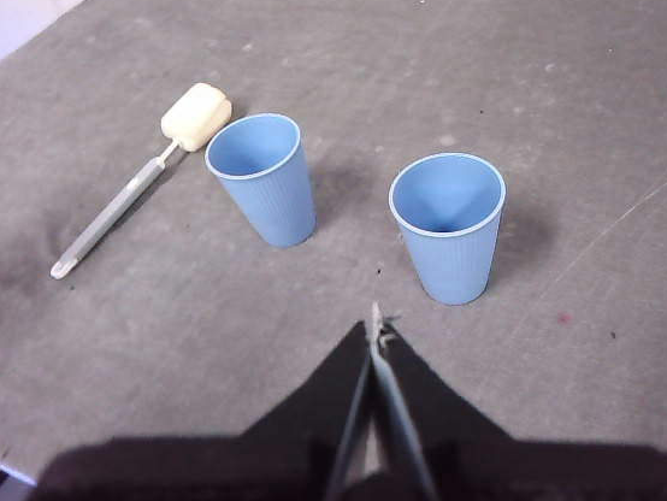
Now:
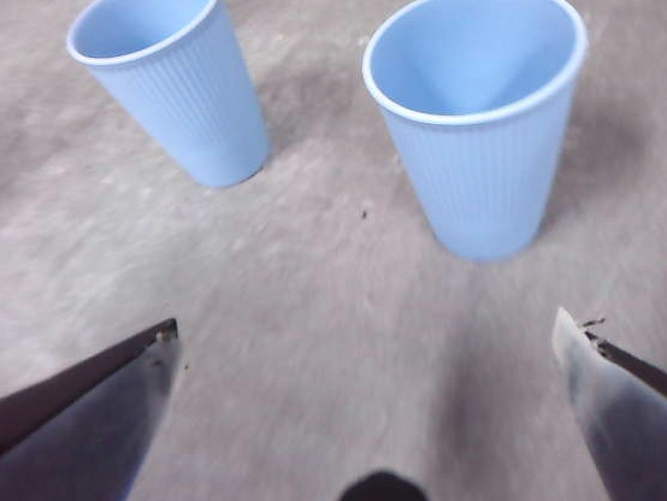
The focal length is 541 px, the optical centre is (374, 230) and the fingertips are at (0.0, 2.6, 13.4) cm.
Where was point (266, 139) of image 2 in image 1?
[314, 216]
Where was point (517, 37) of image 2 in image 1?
[472, 185]
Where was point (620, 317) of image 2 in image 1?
[526, 340]
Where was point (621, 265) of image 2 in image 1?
[531, 311]
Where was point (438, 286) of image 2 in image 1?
[424, 318]
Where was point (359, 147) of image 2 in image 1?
[375, 226]
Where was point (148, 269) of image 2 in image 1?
[238, 299]
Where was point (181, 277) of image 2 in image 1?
[260, 305]
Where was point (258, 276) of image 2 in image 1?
[311, 306]
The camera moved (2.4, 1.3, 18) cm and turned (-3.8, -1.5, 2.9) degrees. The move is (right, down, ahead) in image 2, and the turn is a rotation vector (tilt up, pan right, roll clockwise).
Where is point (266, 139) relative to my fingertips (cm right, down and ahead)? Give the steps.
Match in image 1: (314, 216)
Lens distortion: small
With the camera's turn undone = (314, 216) rotated by (3.8, 1.5, -2.9) degrees = (327, 183)
Parallax in x = 327 - 266 = 61 px
Pixels from centre = 327 - 374 = -47 px
Depth = (focal length * move right - pixels from centre * move ahead) / parallax = (541 * 2.4 - (-47) * 18) / 61 = (1298.4 - (-846)) / 61 = 2144.4 / 61 = 35.2 cm
Right of the camera = (x - centre x) * depth / focal length = (266 - 374) * 35.2 / 541 = -7.0 cm
Down from the camera = (y - centre y) * depth / focal length = (139 - 230) * 35.2 / 541 = -5.9 cm
Offset = (right, down, depth) - fingertips = (-7.0, -5.9, 35.2) - (0.0, 2.6, 13.4) = (-7.0, -8.5, 21.8) cm
Between the fingers? no
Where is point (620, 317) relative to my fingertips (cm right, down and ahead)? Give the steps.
Match in image 1: (526, 340)
Lens distortion: small
With the camera's turn undone = (526, 340) rotated by (3.8, 1.5, -2.9) degrees = (544, 296)
Parallax in x = 544 - 620 = -76 px
Pixels from centre = 544 - 374 = 170 px
Depth = (focal length * move right - pixels from centre * move ahead) / parallax = (541 * 2.4 - 170 * 18) / (-76) = (1298.4 - 3060) / (-76) = -1761.6 / (-76) = 23.2 cm
Right of the camera = (x - centre x) * depth / focal length = (620 - 374) * 23.2 / 541 = 10.5 cm
Down from the camera = (y - centre y) * depth / focal length = (317 - 230) * 23.2 / 541 = 3.7 cm
Offset = (right, down, depth) - fingertips = (10.5, 3.7, 23.2) - (0.0, 2.6, 13.4) = (10.5, 1.1, 9.8) cm
Between the fingers? no
